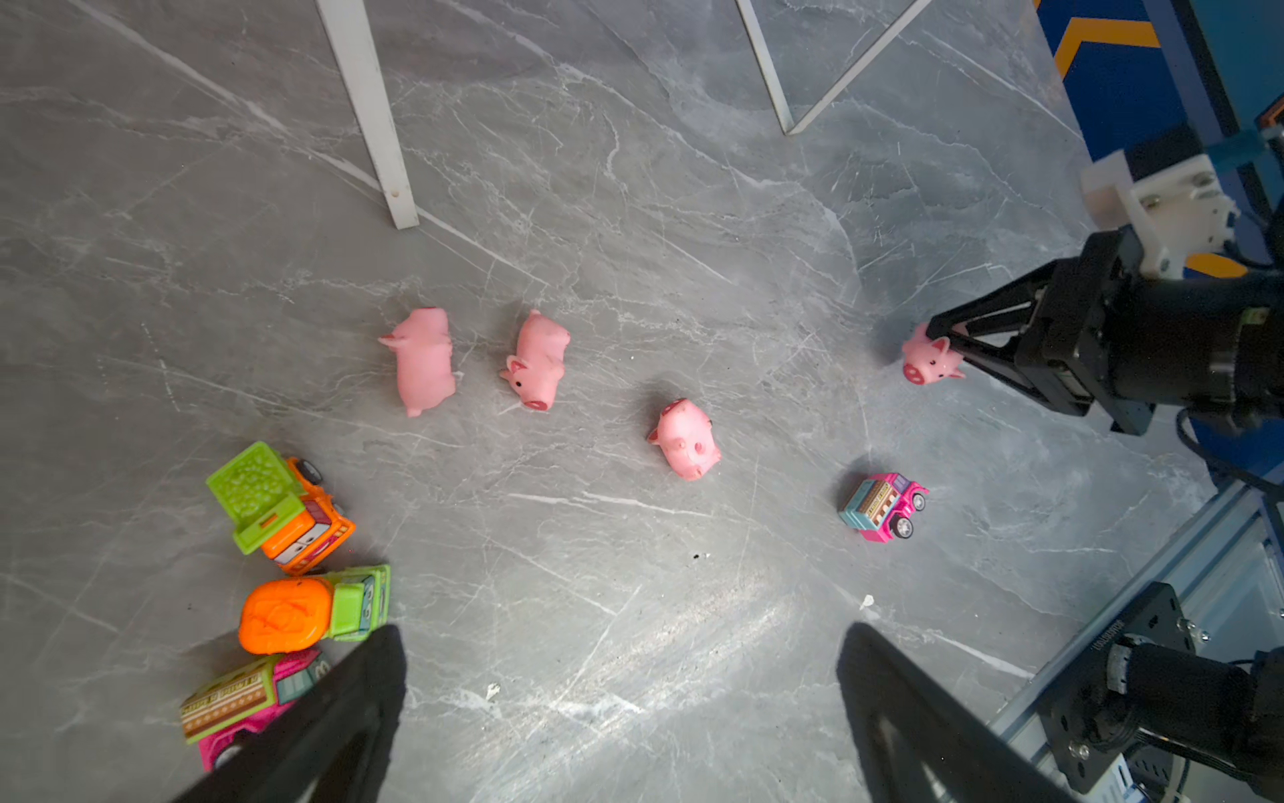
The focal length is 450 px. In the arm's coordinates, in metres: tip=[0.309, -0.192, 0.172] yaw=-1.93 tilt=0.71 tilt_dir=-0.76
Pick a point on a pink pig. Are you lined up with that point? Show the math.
Pink pig: pixel (924, 359)
Going straight down, the gripper lands at: (528, 547)
Error right in the image ≈ 0.267 m
Error up in the image ≈ 0.109 m
Image right, in the arm's axes = (cos(yaw), sin(yaw)) = (cos(-1.93), sin(-1.93)) = (-0.352, -0.936)
Image up, in the arm's axes = (-sin(yaw), cos(yaw)) = (0.936, -0.352)
Move = error right · image right + error up · image up = 0.267 · (-0.352, -0.936) + 0.109 · (0.936, -0.352) = (0.008, -0.288) m
New position = tip + move = (0.309, -0.192) + (0.008, -0.288) = (0.317, -0.480) m
Distance to move = √(0.008² + (-0.288)²) = 0.288 m
Lined up (within 0.02 m)? 0.288 ≥ 0.02, so no
